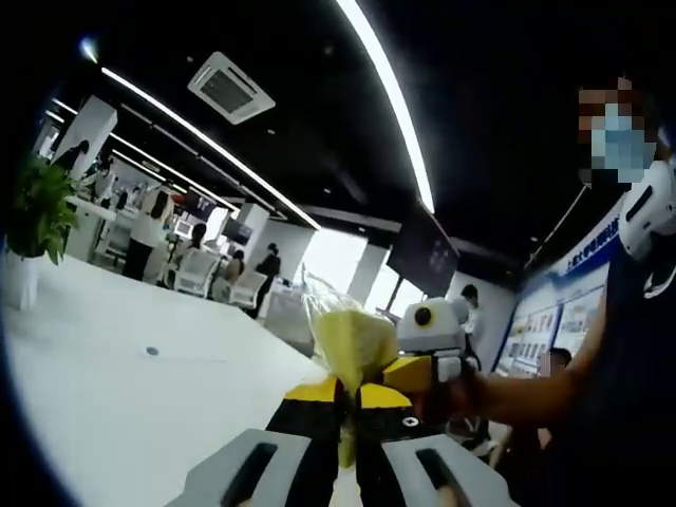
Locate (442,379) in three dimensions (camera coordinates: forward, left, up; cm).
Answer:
(18.4, -8.9, -10.2)

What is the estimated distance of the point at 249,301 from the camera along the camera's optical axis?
9.411 ft

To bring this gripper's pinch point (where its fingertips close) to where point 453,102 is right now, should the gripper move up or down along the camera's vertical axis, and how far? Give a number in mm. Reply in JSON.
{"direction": "up", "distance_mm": 1452}

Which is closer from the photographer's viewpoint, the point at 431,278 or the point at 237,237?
the point at 431,278

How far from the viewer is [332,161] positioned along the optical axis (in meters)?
2.909

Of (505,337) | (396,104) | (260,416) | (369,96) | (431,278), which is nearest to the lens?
(260,416)

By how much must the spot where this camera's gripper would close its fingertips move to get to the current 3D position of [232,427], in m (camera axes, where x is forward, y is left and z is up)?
(0.193, 0.225, -0.252)

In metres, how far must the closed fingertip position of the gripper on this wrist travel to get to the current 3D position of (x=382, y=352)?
0.025

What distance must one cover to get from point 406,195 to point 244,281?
2.601 m

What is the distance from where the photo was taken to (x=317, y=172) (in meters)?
3.331

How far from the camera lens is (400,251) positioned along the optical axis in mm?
904

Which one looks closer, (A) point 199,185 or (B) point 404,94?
(B) point 404,94

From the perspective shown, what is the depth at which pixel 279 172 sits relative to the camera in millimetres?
3688

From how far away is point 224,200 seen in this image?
545.6 cm

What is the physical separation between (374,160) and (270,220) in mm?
4140

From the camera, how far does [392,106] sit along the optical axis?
4.171 feet

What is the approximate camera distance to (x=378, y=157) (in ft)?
8.310

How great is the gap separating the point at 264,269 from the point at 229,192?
3489 mm

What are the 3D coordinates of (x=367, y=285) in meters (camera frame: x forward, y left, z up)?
(4.685, -0.380, -0.265)

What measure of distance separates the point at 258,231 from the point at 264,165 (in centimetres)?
240.1

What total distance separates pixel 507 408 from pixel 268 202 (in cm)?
577.8

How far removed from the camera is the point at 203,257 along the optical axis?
2125 mm

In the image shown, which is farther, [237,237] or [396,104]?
[237,237]

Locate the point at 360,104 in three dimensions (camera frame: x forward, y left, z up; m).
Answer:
(1.746, -0.116, 1.671)

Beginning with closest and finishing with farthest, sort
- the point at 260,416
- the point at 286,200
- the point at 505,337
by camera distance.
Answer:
the point at 260,416 < the point at 505,337 < the point at 286,200

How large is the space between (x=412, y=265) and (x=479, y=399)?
757 mm

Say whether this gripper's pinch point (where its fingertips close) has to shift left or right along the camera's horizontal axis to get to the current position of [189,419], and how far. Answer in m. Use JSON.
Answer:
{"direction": "left", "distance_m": 0.289}
